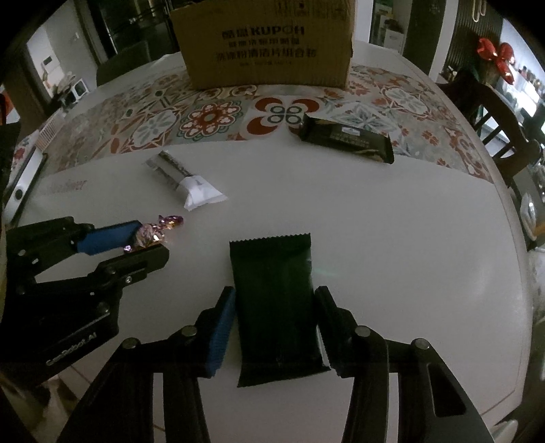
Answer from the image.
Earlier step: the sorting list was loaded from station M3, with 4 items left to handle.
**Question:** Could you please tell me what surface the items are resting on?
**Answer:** They are on a white table with a patterned strip across its far part.

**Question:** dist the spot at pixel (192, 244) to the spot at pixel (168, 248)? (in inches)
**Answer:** 0.8 inches

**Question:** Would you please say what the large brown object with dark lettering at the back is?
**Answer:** A cardboard box

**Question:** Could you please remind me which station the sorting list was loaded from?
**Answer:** Station M3

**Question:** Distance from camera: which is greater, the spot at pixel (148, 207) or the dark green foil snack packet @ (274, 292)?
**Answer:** The spot at pixel (148, 207)

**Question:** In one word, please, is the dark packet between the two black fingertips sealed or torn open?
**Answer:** Sealed

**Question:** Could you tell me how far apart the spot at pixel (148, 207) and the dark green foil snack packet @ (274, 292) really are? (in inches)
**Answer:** 5.4 inches

